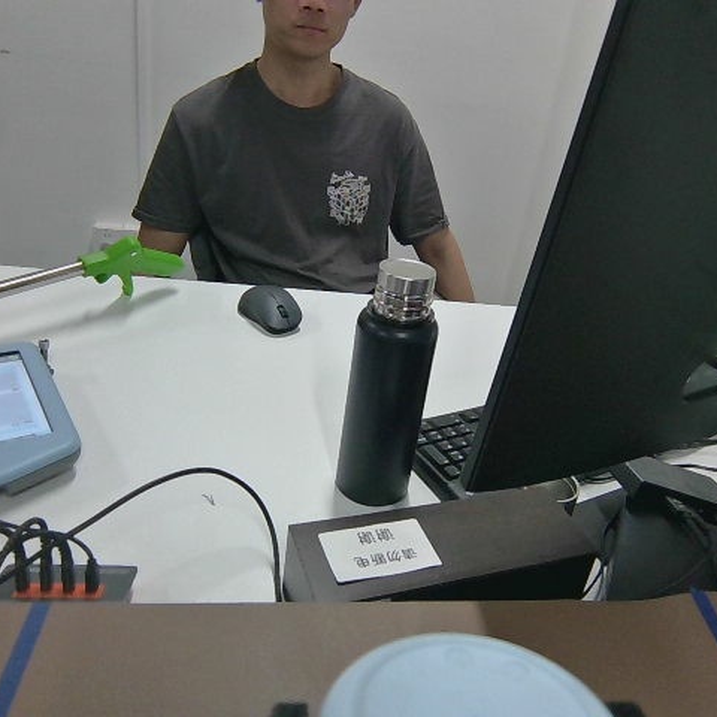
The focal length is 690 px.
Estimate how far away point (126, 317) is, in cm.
89.0
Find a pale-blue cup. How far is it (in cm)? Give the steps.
Pixel: (453, 681)
Edge pixels: (339, 675), (574, 675)
Apparent size = 574 - 339 = 235 px
Real size ≈ 6.2 cm
Distance = focal length · real size / apparent size = 690 · 6.2 / 235 = 18.2 cm
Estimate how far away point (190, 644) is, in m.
0.37
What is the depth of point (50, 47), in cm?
189.6
